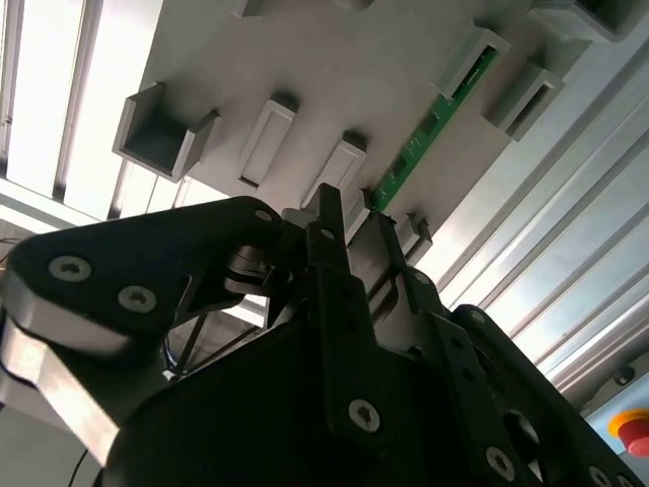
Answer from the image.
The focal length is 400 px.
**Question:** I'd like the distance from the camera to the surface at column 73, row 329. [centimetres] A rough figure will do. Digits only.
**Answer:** 7

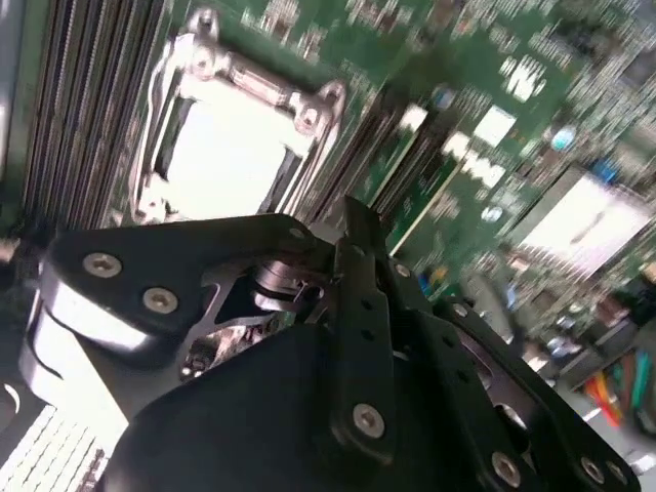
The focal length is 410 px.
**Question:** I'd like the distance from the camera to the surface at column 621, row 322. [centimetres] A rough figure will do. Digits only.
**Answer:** 21

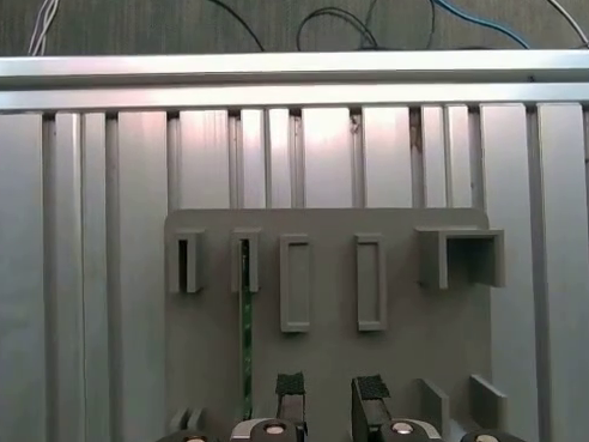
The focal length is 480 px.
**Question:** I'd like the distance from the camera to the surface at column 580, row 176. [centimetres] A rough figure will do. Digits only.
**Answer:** 31

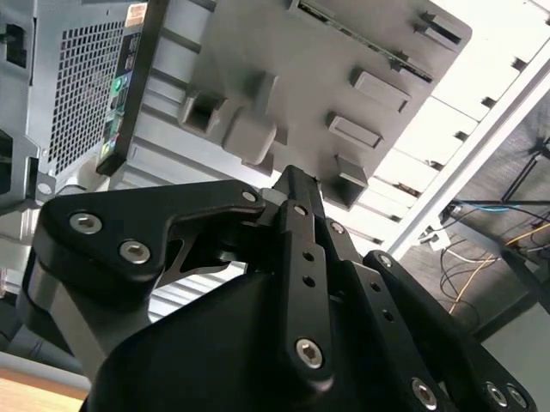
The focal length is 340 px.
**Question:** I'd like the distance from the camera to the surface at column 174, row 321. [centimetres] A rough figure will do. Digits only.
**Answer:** 7

